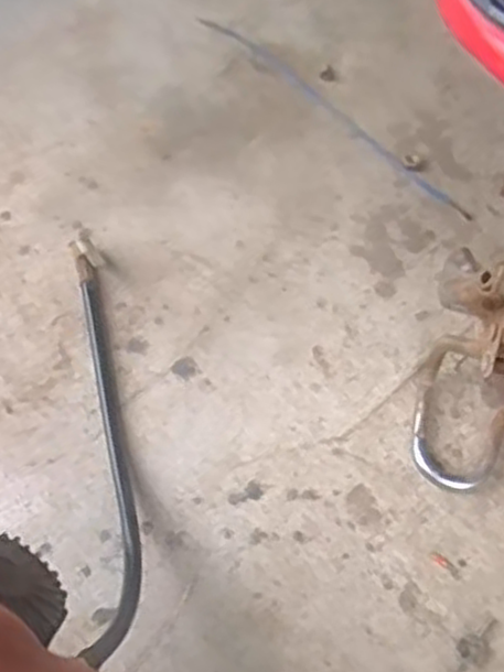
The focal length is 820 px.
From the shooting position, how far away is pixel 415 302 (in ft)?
1.984

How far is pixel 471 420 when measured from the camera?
1.836 ft

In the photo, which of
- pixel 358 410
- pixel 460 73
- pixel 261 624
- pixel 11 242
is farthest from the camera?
pixel 460 73

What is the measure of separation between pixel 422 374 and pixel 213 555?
19.0 centimetres

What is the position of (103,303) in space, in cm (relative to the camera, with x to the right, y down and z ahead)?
(-10.8, -2.3, 60.5)

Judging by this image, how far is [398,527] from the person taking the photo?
52.9 cm

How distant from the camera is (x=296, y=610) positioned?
0.507 m

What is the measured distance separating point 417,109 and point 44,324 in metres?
0.355

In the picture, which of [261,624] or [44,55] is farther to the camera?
[44,55]

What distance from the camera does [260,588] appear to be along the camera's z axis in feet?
1.681

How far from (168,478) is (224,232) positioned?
19.8cm

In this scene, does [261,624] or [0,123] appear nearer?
[261,624]

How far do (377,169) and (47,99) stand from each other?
0.277 metres

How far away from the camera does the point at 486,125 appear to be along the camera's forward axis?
0.680 meters

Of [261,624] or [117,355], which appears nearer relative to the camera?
[261,624]

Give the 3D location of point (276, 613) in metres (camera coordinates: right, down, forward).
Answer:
(0.015, 0.174, 0.506)

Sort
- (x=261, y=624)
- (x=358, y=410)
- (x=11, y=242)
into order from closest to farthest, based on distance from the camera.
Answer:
1. (x=261, y=624)
2. (x=358, y=410)
3. (x=11, y=242)

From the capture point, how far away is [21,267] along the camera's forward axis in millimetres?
625

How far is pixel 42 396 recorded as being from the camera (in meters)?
0.577

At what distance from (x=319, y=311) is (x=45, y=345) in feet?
0.651

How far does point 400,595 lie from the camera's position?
50.9cm

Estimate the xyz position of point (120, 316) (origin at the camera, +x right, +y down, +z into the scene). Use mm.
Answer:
(-95, -14, 602)

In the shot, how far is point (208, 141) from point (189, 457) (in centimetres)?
26.9
